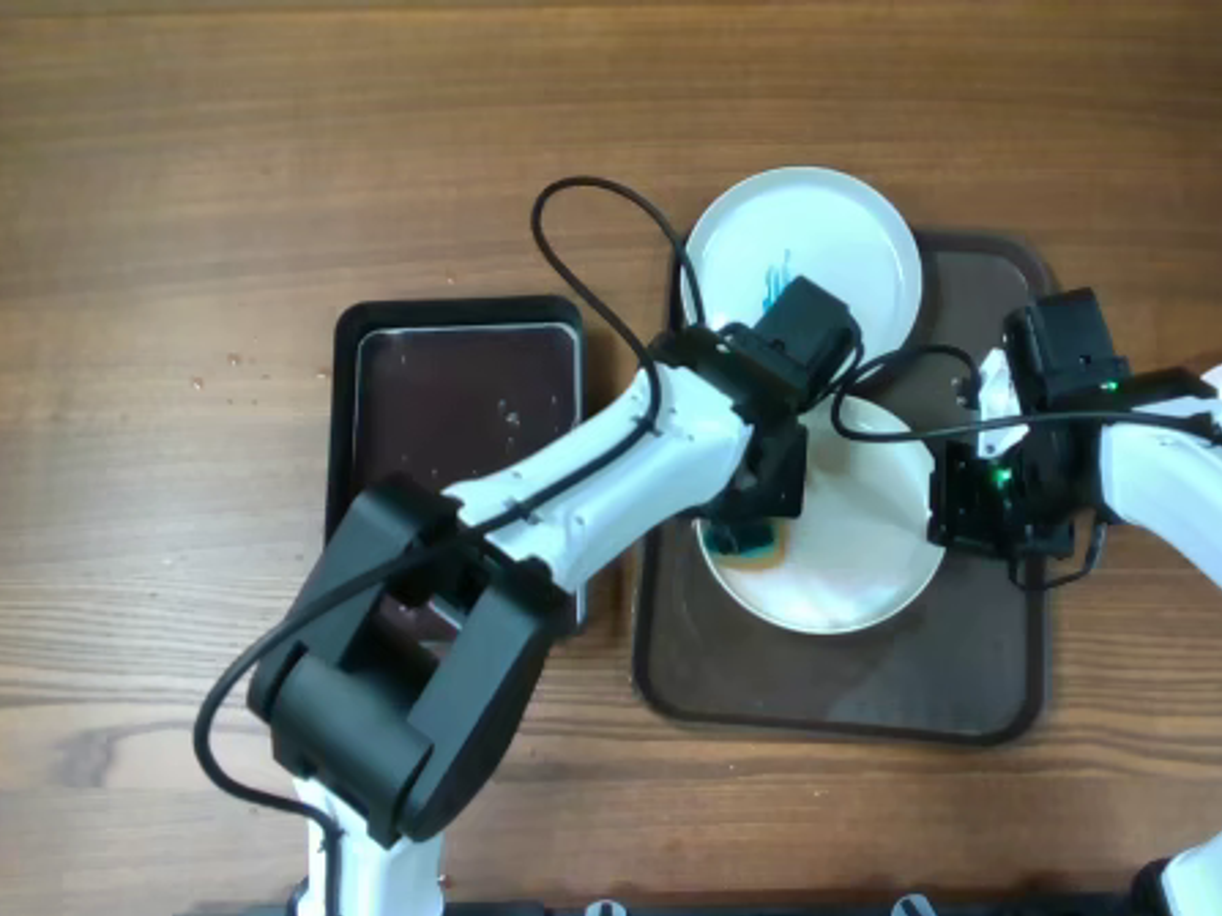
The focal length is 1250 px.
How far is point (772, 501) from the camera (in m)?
0.815
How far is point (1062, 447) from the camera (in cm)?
67.0
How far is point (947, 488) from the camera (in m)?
0.817
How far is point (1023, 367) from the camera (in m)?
0.762
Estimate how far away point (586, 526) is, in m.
0.517
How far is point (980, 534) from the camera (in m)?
0.816
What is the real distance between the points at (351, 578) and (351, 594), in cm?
0.6
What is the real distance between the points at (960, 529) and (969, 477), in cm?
3.7
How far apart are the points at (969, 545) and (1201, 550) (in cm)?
25.4
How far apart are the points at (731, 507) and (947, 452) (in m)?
0.148
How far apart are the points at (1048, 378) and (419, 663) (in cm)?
40.6
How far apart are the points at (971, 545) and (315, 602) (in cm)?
47.0
